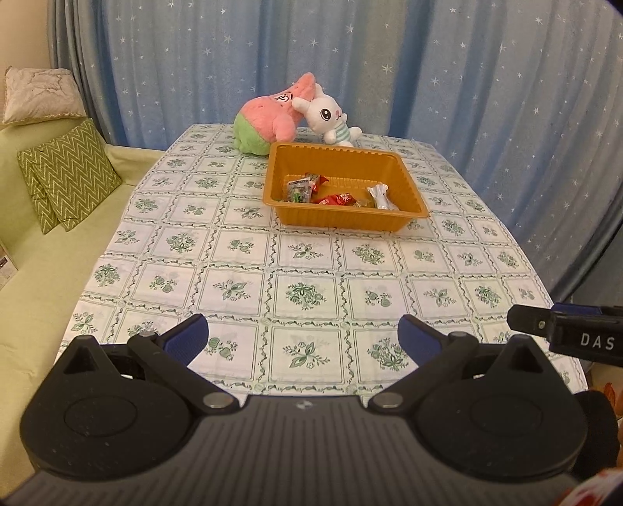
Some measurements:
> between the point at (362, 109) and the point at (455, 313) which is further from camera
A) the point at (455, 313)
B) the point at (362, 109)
B
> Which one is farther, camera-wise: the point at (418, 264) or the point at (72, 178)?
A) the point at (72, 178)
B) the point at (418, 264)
A
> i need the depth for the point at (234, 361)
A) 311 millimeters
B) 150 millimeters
A
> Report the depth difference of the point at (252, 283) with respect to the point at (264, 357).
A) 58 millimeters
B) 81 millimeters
B
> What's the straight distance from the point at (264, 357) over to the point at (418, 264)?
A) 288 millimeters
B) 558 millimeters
A
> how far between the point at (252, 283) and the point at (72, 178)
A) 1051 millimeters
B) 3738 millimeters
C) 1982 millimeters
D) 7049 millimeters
A
